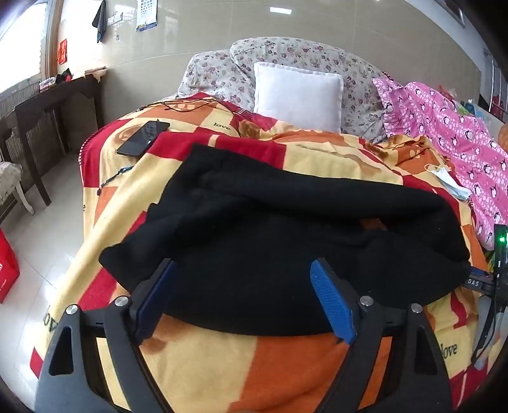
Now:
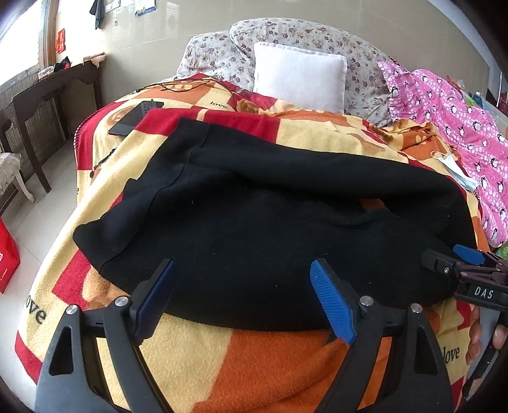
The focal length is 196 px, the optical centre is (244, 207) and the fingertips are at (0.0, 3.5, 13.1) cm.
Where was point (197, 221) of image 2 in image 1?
[218, 244]
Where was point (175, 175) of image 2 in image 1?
[194, 201]
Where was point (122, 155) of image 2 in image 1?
[137, 178]
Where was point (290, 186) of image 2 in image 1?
[299, 210]
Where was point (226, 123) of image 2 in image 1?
[237, 149]
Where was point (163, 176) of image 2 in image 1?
[182, 201]
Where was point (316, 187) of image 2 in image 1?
[321, 211]
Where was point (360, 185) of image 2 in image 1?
[360, 208]
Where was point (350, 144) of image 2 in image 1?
[350, 167]
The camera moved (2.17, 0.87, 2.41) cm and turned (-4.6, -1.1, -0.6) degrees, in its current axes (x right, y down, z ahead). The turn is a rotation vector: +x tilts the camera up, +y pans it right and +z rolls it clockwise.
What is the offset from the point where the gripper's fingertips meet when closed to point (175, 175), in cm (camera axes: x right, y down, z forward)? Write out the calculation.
Match in image 1: (194, 201)
Lens distortion: too large to triangulate
Estimated depth ≈ 21.0 cm
Right of the camera ≈ -7.7 cm
Down from the camera ≈ -3.6 cm
Offset = (right, down, depth) − fingertips = (-7.7, -3.6, 21.0) − (0.0, 3.5, 13.1) = (-7.7, -7.1, 7.9) cm
Between the fingers? no
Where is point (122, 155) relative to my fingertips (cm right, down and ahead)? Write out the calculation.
Match in image 1: (137, 178)
Lens distortion: too large to triangulate
Estimated depth ≈ 24.5 cm
Right of the camera ≈ -18.1 cm
Down from the camera ≈ -7.8 cm
Offset = (right, down, depth) − fingertips = (-18.1, -7.8, 24.5) − (0.0, 3.5, 13.1) = (-18.1, -11.3, 11.4) cm
Between the fingers? no
